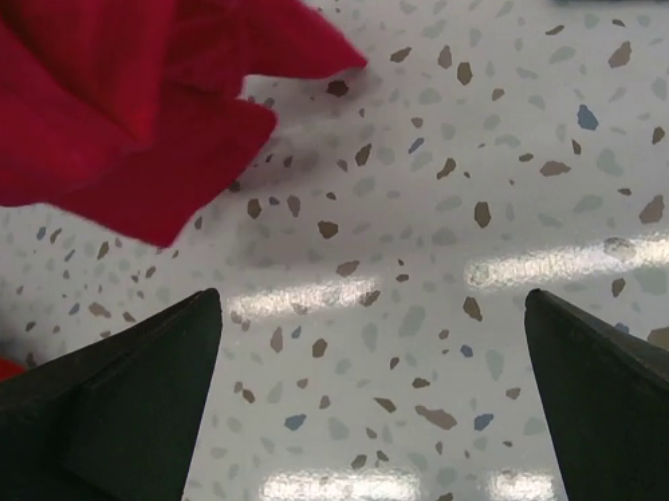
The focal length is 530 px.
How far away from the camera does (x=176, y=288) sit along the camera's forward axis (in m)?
0.498

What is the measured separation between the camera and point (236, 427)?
17.54 inches

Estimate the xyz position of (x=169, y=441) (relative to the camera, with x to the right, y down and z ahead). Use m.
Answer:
(-0.035, 0.041, 0.116)

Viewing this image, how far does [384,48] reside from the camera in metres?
0.452

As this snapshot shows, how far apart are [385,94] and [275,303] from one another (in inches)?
7.87

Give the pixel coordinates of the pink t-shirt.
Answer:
(98,58)

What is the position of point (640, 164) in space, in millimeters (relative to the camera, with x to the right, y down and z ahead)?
(213, -60, 349)

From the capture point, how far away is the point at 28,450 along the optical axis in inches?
2.82

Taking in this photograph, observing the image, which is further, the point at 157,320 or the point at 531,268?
the point at 531,268

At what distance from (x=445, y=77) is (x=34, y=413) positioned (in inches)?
16.06

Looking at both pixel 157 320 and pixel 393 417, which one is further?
pixel 393 417

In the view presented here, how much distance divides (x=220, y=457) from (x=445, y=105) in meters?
0.344

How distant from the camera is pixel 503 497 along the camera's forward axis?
349 mm

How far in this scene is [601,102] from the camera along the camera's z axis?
1.203 ft

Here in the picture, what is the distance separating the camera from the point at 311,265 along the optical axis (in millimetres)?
443

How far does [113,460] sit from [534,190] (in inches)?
13.67

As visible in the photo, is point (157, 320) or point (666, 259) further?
point (666, 259)

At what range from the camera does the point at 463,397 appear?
0.372 meters
